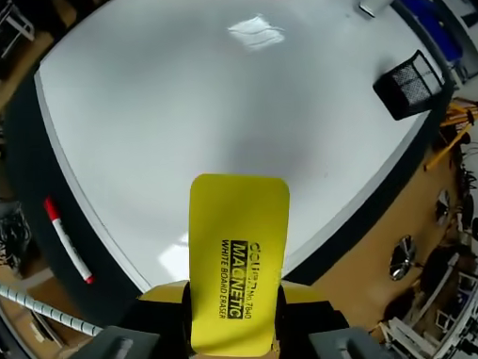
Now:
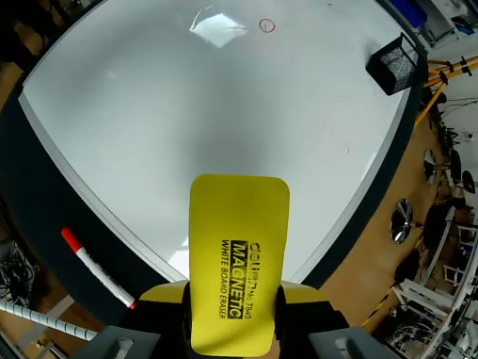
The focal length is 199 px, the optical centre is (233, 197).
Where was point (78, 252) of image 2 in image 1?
[54, 222]
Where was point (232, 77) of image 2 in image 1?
[213, 81]
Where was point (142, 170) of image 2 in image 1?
[114, 161]
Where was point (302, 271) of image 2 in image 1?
hidden
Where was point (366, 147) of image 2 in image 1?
[355, 173]
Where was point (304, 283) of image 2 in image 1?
hidden
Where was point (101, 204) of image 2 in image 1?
[78, 185]
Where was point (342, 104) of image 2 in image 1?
[333, 121]
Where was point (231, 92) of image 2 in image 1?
[207, 97]
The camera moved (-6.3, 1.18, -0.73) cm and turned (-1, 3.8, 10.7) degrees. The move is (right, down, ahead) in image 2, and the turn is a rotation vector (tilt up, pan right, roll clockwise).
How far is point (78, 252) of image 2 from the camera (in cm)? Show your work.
Same point in image 1: (54, 222)
Lens distortion: too large to triangulate
Estimated depth ≈ 19.4 cm
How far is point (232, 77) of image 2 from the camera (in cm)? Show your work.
Same point in image 1: (213, 81)
Lens distortion: too large to triangulate
Estimated depth ≈ 21.4 cm
